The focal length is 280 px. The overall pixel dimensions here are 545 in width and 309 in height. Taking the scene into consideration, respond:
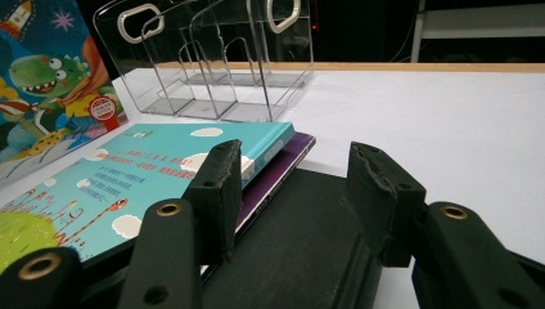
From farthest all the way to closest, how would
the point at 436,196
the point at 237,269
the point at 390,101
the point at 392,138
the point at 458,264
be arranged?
the point at 390,101 > the point at 392,138 > the point at 436,196 > the point at 237,269 > the point at 458,264

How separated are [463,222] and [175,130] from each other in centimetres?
26.0

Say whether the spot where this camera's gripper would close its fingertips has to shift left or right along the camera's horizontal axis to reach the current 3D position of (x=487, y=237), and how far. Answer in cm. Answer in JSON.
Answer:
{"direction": "right", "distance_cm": 3.8}

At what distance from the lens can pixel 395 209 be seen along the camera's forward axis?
0.07 meters

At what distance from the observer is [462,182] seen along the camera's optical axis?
0.708 ft

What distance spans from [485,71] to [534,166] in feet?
0.60

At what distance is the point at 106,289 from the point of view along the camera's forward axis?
0.200 feet

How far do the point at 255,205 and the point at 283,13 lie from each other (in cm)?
24.5

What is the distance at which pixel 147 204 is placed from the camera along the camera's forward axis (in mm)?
177

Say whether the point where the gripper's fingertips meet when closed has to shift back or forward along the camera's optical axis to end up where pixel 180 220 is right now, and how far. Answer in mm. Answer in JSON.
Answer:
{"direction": "back", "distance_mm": 47}

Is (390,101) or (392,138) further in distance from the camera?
(390,101)

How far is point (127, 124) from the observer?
404 mm

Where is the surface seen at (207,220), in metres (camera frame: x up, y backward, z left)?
(-0.018, -0.074, 0.017)

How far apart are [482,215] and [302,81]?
0.28 metres

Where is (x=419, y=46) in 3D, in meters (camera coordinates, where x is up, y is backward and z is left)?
(0.624, -1.618, -0.861)

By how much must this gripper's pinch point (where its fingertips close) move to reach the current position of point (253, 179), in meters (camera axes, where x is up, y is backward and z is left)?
(-0.011, -0.078, 0.021)

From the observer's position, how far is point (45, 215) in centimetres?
22.2

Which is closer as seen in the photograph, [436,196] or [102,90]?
[436,196]

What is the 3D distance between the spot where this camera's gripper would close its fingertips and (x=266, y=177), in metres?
0.08

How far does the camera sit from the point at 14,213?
25.4cm

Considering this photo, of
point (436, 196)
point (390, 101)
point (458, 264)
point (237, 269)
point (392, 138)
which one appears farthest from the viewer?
point (390, 101)

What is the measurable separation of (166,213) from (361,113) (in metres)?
0.29

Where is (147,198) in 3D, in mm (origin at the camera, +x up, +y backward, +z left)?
(-29, -182, 82)

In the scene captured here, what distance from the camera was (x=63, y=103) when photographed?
0.34 meters

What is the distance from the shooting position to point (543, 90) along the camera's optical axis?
29.1cm

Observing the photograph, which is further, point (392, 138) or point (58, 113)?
point (58, 113)

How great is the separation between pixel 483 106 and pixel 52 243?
0.39 meters
